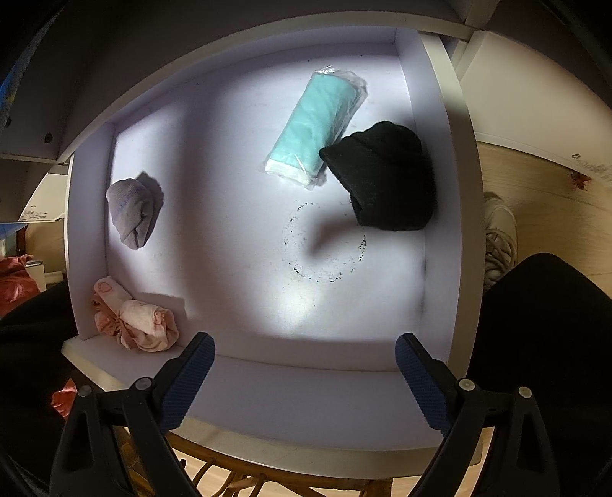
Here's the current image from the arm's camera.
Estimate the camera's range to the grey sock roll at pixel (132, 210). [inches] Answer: 9.1 in
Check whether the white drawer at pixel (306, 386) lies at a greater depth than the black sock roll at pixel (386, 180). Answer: yep
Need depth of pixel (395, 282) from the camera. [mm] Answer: 212 mm
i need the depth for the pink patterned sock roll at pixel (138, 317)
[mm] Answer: 244 mm
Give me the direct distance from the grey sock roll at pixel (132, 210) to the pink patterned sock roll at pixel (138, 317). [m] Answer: 0.137 m
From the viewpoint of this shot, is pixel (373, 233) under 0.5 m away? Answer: yep
